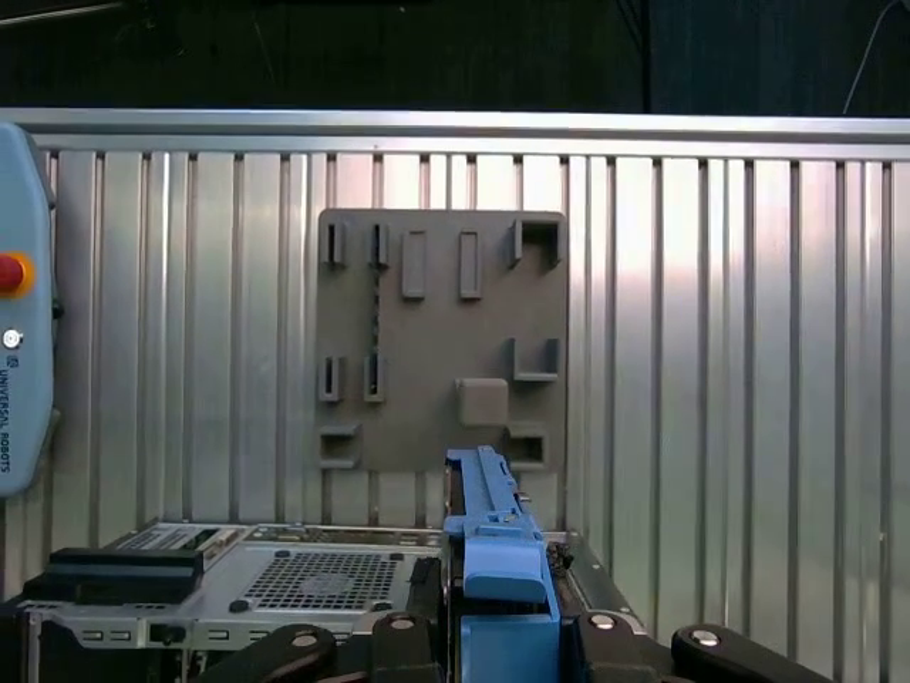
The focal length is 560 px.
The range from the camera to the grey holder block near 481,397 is 33.0 cm.
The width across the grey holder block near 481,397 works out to 2.9 cm.
